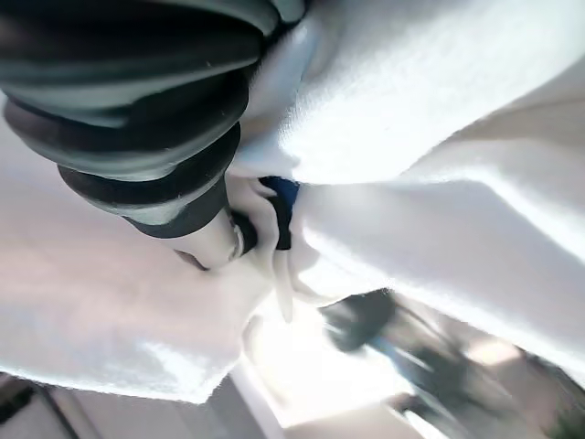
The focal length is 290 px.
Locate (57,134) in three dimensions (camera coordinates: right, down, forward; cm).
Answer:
(-3.4, -1.5, 4.5)

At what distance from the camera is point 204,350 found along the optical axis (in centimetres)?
11.9

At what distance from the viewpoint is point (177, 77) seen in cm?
4.3

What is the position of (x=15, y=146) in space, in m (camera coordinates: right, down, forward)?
(-0.092, -0.030, 0.100)

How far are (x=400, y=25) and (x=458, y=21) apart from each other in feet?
0.035

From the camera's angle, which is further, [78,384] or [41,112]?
[78,384]

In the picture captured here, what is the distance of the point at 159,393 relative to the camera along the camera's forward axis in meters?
0.115

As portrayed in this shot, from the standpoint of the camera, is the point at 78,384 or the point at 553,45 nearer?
the point at 553,45

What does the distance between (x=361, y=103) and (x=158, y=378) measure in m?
0.119

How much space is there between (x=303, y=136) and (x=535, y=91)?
51 millimetres

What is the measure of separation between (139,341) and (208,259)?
0.137ft

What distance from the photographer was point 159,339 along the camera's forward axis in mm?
114

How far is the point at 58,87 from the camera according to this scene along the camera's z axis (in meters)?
0.038

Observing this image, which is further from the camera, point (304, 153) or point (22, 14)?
point (304, 153)

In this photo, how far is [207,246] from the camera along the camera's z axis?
0.099 metres

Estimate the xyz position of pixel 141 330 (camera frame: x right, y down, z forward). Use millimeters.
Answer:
(-54, 38, 112)

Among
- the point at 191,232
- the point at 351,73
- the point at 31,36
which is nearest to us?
the point at 31,36

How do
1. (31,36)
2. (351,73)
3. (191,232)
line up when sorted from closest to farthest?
(31,36) → (351,73) → (191,232)

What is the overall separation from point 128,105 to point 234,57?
1.9 centimetres

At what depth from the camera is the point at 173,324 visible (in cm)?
11.6

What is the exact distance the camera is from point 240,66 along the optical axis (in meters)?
0.051

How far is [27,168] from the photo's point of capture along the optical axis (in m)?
0.104

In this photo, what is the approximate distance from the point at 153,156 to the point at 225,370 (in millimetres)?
102
